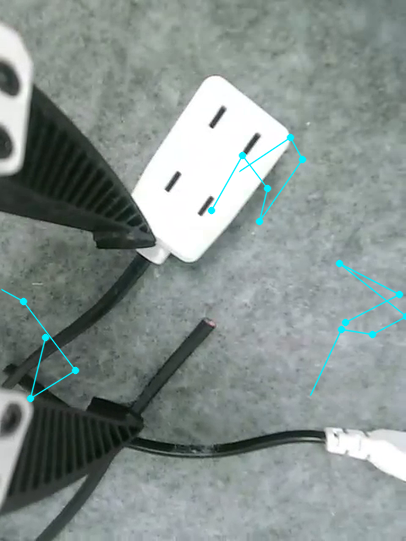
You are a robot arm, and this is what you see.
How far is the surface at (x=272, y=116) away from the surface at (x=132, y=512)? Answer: They're about 0.164 m apart.
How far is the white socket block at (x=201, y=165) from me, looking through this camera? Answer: Approximately 0.110 m.
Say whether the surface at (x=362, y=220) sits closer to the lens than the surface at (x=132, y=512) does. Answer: Yes
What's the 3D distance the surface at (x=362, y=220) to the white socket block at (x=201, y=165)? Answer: It comes to 0.060 m.
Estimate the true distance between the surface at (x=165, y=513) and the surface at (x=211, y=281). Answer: roughly 0.102 m
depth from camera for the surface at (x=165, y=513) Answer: 0.160 m.
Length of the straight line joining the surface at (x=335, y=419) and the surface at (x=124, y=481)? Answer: It's about 0.089 m.
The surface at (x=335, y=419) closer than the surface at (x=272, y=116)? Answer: No
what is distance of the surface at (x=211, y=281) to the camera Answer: 0.138 m.
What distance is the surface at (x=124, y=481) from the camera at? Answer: 0.157 m from the camera.
